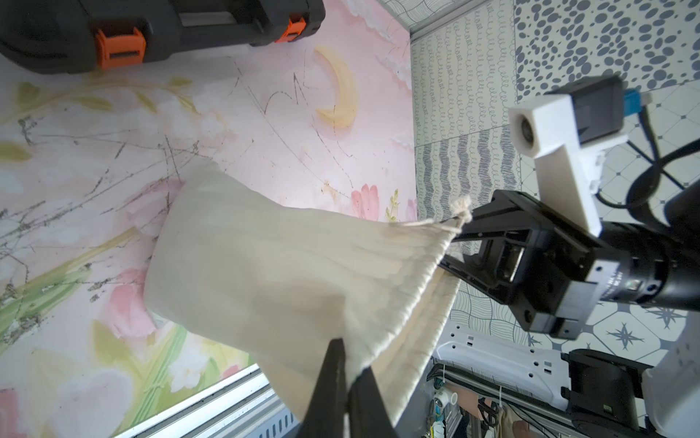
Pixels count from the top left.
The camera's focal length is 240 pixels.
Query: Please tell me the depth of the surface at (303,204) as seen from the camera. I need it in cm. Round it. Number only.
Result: 45
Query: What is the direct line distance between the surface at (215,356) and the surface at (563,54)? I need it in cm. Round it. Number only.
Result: 90
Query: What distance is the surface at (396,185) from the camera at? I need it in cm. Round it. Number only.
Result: 68
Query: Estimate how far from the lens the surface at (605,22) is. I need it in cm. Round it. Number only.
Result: 52
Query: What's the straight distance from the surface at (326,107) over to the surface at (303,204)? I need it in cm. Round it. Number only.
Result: 19
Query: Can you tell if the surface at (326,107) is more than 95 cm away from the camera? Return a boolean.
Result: False
